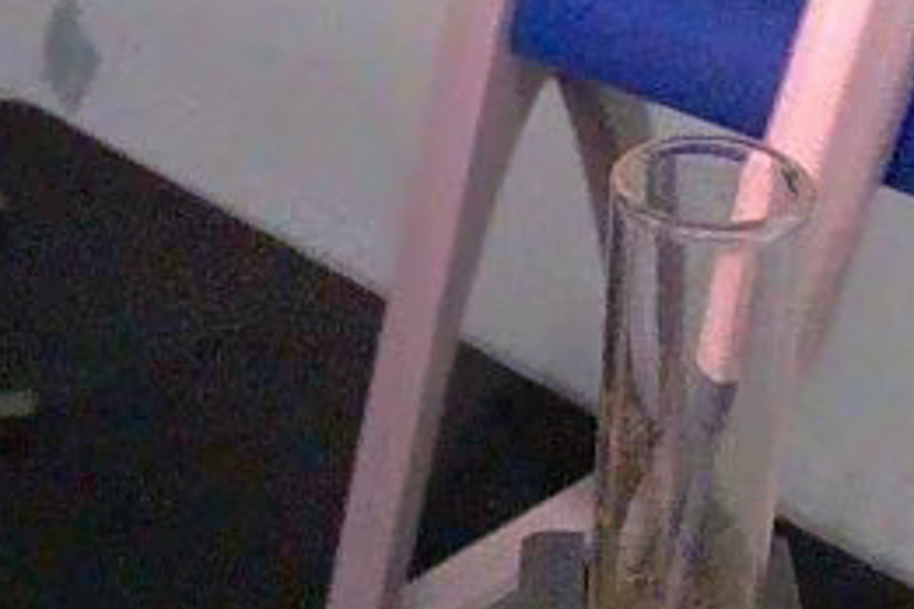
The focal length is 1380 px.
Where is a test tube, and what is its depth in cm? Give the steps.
Location: (695, 477)
Opposite edges: (601, 491), (776, 500)
Apparent size = sqrt((776 - 601)^2 + (500 - 491)^2) = 175 px
True size: about 1.6 cm
Depth = focal length * true size / apparent size = 1380 * 1.6 / 175 = 12.6 cm
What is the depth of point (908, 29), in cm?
28.5
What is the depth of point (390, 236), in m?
0.662
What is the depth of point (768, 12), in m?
0.328
